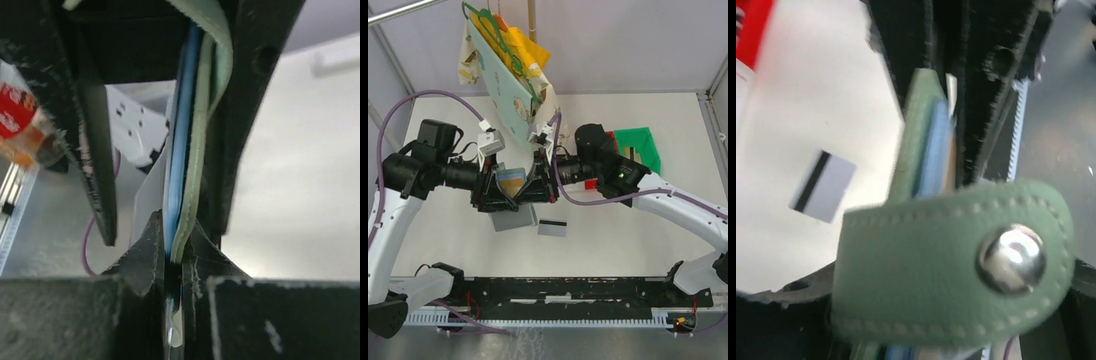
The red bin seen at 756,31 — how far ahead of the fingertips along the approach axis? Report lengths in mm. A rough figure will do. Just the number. 312
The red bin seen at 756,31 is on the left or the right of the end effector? left
